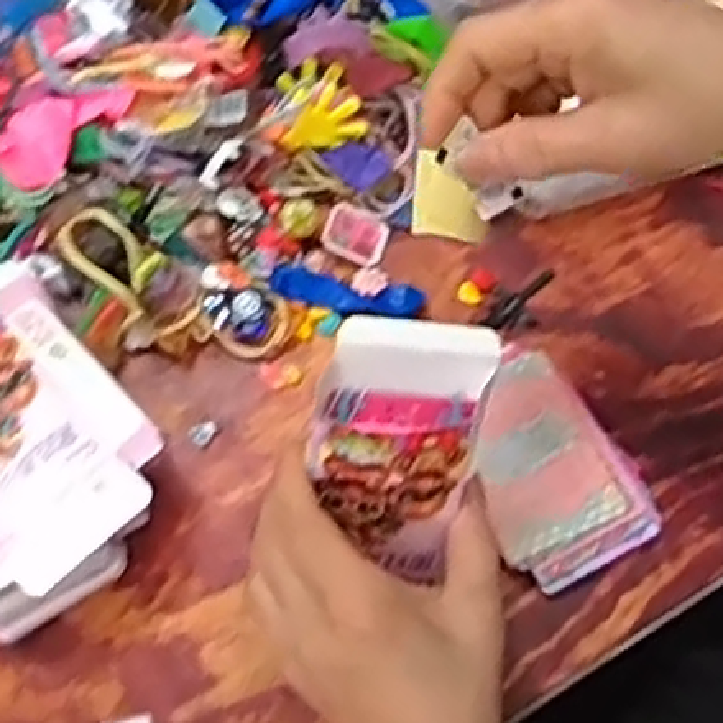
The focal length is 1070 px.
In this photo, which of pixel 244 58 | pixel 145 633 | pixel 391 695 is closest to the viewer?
pixel 391 695

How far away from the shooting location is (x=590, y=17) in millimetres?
346

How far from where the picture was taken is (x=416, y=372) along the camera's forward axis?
1.378 ft

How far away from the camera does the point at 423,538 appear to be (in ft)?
1.438

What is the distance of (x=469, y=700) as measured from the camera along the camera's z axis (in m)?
0.388

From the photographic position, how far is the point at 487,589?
417mm

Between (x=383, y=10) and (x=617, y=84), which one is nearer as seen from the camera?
(x=617, y=84)

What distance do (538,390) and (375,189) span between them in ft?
0.458

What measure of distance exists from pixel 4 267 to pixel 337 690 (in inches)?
10.55

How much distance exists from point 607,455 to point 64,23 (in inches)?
13.94

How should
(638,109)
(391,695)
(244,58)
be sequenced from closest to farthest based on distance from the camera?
(638,109)
(391,695)
(244,58)

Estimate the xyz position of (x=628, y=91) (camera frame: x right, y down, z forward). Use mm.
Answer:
(89, -90, 350)

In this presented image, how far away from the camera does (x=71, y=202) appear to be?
534 mm

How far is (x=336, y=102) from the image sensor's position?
0.555 metres

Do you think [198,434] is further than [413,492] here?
Yes

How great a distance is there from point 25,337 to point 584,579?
0.925ft

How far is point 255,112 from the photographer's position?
0.569m

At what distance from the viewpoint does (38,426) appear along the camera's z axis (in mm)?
483

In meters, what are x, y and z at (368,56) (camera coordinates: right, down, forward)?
(0.004, -0.164, 0.564)

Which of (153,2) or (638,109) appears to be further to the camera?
(153,2)

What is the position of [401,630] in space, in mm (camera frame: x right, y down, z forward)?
(14, 95, 389)

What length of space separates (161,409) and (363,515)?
0.162m

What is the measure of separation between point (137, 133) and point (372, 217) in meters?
0.130
